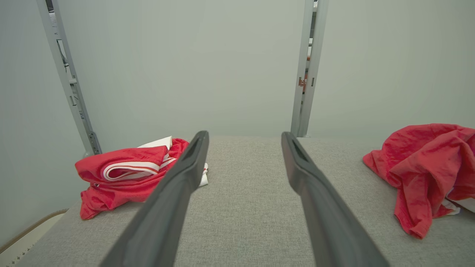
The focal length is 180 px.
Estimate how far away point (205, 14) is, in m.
0.661
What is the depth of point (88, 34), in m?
0.701
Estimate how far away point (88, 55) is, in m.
0.733
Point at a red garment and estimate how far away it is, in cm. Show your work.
Location: (131, 183)
Edge pixels: (127, 149), (139, 201)
Apparent span = √((139 − 127)² + (201 − 149)²) = 53 px
Physical span ≈ 8.8 cm
Distance = focal length × physical span ÷ apparent span = 180 × 8.8 ÷ 53 = 29.9 cm
